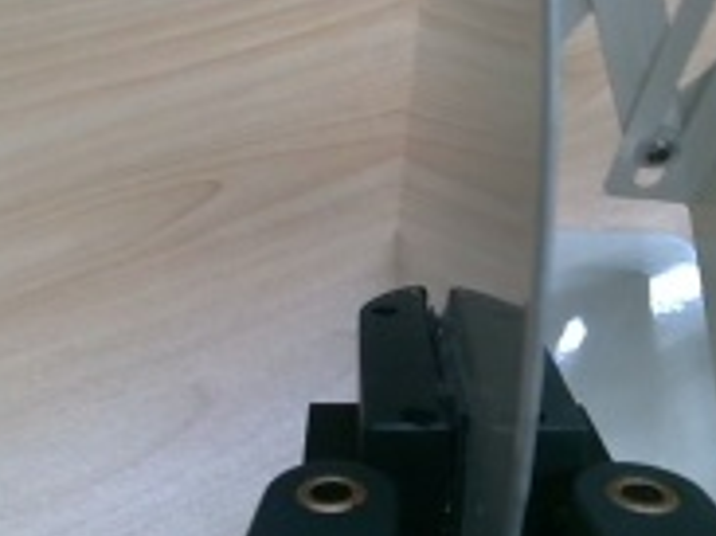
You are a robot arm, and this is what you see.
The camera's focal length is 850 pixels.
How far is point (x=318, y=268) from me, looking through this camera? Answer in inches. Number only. 9.3
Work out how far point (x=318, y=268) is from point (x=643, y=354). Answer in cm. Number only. 9.0
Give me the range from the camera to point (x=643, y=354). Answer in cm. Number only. 22.4
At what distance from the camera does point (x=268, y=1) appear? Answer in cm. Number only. 29.3
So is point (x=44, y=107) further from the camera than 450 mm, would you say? no
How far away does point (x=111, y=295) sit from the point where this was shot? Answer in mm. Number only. 229
